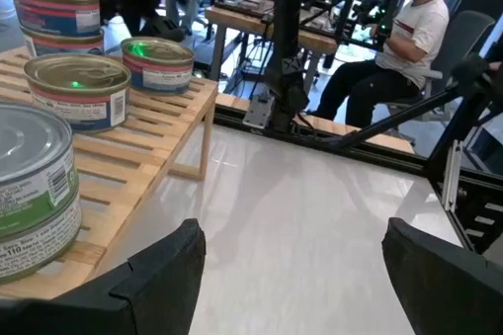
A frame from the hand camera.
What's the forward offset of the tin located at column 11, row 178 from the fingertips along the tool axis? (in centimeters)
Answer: 3.5
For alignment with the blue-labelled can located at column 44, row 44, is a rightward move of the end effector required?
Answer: no
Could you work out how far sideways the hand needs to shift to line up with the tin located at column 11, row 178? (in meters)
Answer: 0.122 left
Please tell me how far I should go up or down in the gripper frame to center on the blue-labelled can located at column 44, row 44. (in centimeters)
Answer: 7.7 up
